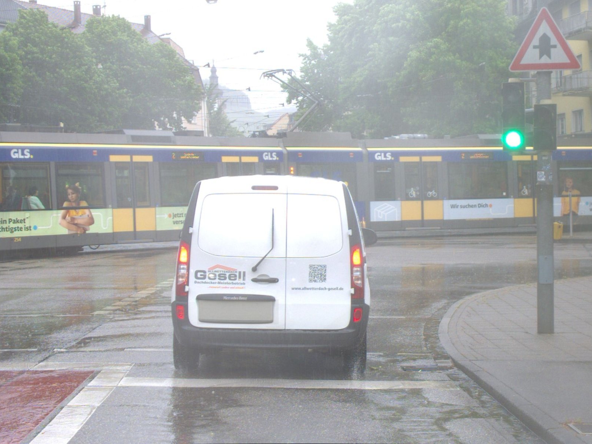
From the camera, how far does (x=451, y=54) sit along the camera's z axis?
201ft

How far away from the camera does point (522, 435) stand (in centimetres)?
854

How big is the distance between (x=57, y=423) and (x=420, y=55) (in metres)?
55.3

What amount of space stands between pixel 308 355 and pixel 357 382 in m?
0.48

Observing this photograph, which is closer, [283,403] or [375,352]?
[283,403]

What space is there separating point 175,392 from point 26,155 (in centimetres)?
2306

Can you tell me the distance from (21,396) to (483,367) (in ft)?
14.2

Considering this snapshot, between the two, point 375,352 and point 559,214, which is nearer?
point 375,352

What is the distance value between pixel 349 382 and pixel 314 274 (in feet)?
3.32

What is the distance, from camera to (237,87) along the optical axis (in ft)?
35.1

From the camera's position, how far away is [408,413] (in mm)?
10734

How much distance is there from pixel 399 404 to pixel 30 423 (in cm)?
320

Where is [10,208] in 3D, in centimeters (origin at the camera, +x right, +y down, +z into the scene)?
(-731, -33, 3241)

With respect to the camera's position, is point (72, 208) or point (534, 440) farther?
point (72, 208)

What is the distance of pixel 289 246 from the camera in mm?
10682

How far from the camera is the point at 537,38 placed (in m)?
14.6

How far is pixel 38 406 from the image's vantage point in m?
9.42

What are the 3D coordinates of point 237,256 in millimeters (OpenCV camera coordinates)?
(-493, 291, 10712)

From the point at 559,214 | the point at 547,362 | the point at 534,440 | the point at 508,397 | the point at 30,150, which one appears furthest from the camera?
the point at 559,214

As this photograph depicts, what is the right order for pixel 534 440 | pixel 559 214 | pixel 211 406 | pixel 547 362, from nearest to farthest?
pixel 534 440
pixel 211 406
pixel 547 362
pixel 559 214

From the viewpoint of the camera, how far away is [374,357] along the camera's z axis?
10.7 metres

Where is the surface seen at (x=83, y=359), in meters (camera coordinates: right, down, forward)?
(-2.04, 1.31, 12.16)

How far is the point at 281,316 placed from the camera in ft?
35.0
